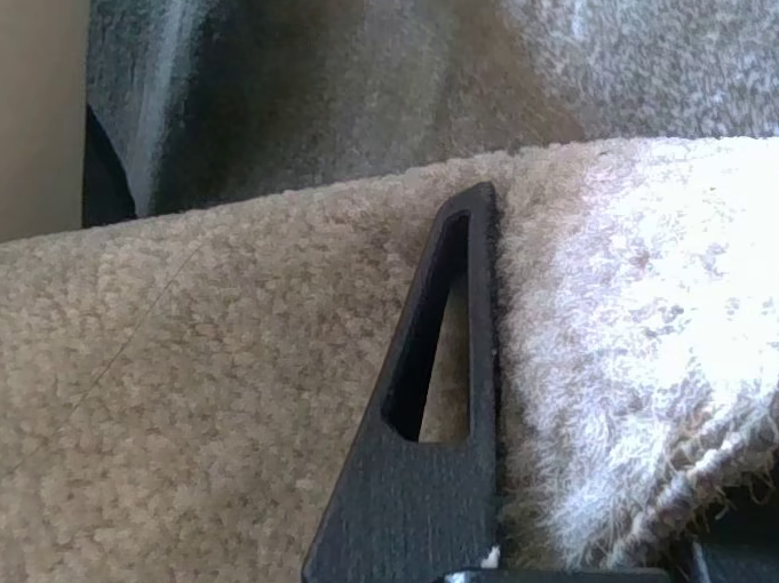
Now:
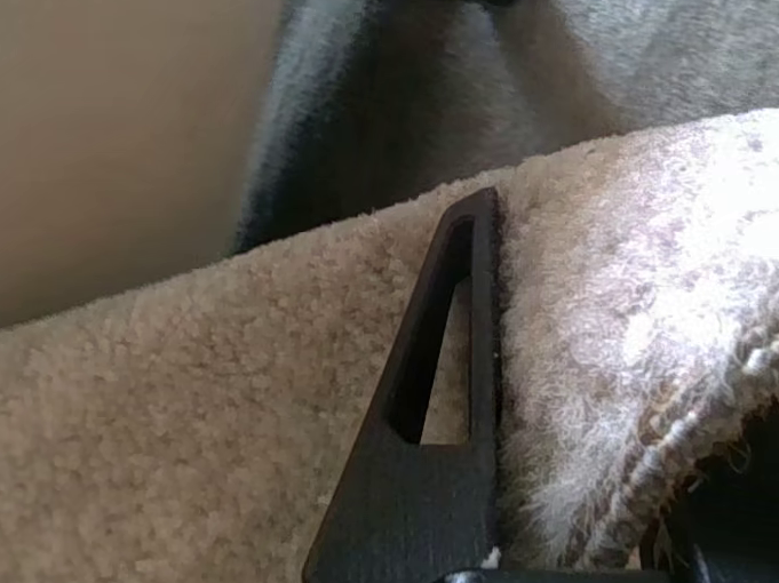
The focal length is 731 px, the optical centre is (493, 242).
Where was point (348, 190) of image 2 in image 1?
[248, 88]
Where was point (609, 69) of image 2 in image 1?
out of view
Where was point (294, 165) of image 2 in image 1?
[196, 74]
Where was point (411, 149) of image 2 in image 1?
[302, 33]
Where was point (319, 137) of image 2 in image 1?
[217, 40]
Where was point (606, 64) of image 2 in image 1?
out of view
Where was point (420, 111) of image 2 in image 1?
out of view
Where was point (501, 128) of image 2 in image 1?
out of view
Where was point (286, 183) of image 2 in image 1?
[190, 94]
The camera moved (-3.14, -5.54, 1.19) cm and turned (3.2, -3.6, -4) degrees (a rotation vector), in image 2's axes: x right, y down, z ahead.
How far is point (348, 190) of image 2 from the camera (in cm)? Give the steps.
Same point in image 1: (248, 88)
Lens distortion: small
With the camera's turn undone = (248, 88) rotated by (-3.2, 3.6, 4) degrees = (310, 118)
Disparity in y = 118 − 190 = -72 px
Pixels from centre = 118 − 242 = -124 px
Depth = (focal length × move down − pixels from centre × move ahead) / disparity = (731 × (-5.54) − (-124) × 1.19) / (-72) = (-4049.74 − (-147.56)) / (-72) = -3902.18 / (-72) = 54.2 cm
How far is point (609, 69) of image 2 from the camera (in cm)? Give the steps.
Same point in image 1: out of view, so can't triangulate
Depth by eye ≈ 33.6 cm
